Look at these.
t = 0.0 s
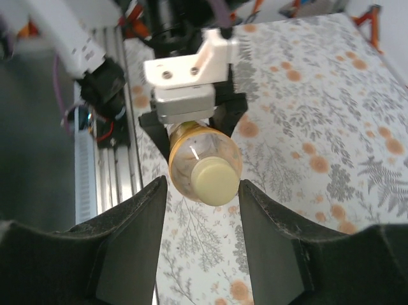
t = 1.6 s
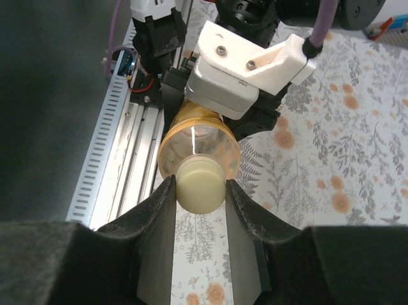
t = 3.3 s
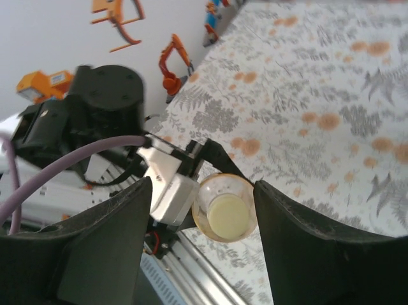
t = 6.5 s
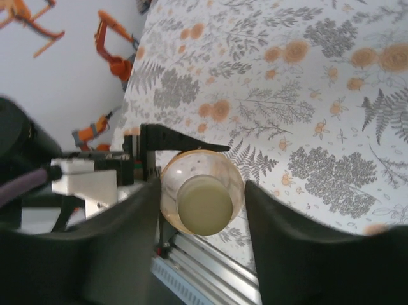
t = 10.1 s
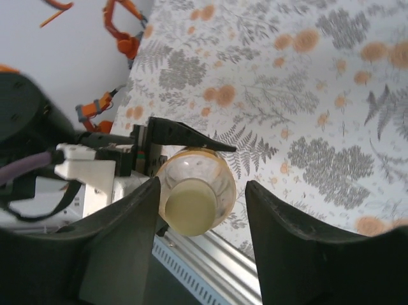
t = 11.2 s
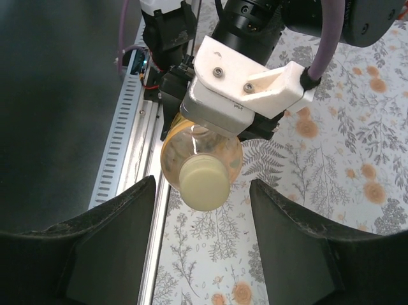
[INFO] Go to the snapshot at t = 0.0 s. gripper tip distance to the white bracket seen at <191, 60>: 9.2 centimetres
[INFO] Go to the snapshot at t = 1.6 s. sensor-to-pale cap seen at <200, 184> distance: 14.2 centimetres
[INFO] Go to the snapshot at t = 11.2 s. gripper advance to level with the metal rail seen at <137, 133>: 25.6 centimetres
